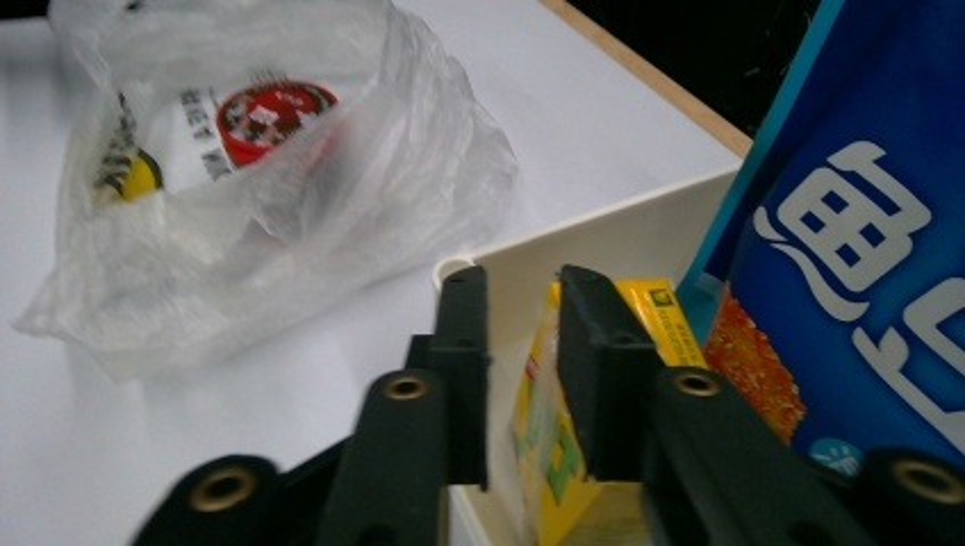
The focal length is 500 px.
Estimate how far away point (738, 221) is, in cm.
17.6
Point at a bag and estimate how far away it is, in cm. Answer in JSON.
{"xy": [290, 164], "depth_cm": 21.8}
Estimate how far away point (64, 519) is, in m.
0.20
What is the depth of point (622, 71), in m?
0.47
